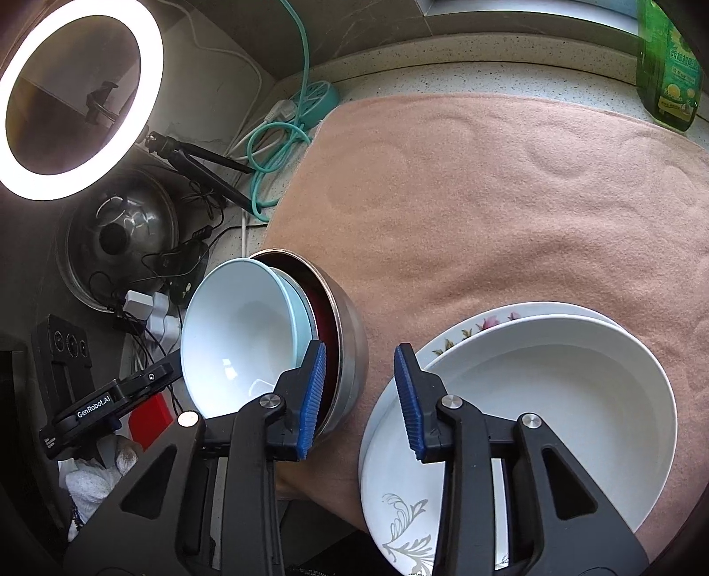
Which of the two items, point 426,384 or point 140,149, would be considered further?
point 140,149

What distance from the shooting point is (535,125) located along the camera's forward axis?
0.178 metres

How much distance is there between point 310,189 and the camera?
28.1 cm

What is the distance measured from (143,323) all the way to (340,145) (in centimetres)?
42.7

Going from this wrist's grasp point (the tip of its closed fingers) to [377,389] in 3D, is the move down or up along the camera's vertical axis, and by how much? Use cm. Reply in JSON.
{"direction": "down", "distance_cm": 4.2}

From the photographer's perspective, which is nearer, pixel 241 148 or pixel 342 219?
pixel 342 219

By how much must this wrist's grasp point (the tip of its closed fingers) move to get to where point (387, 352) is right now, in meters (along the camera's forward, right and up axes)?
(0.061, 0.021, -0.015)

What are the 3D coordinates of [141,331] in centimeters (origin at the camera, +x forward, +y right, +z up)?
(36.5, -37.7, -9.0)

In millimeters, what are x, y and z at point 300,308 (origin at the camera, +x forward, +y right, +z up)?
(140, -29, -15)

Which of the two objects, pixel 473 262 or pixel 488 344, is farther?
pixel 473 262

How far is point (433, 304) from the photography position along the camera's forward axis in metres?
0.184

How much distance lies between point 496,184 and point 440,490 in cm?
21.6

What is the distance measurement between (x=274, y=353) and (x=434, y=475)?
0.426 ft

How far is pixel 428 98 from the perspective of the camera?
0.813 feet

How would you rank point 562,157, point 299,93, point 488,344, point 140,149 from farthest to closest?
point 299,93 > point 140,149 > point 562,157 > point 488,344

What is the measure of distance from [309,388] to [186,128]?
48.6 cm

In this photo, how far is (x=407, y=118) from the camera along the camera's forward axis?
0.820 ft

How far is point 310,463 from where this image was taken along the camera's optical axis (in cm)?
19.3

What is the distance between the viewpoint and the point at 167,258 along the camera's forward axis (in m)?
0.448

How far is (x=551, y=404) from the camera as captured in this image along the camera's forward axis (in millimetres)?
116

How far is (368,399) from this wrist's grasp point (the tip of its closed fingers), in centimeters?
7.6

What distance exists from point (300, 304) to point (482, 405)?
4.66 inches

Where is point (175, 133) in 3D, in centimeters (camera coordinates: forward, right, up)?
(33.7, -30.5, 24.8)

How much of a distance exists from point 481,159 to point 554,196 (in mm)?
69

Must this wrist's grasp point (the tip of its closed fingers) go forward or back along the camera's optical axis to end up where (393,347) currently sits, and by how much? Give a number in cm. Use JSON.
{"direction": "forward", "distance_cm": 6.0}

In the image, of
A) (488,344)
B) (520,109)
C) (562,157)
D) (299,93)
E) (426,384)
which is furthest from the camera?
(299,93)

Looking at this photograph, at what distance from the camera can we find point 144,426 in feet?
1.160
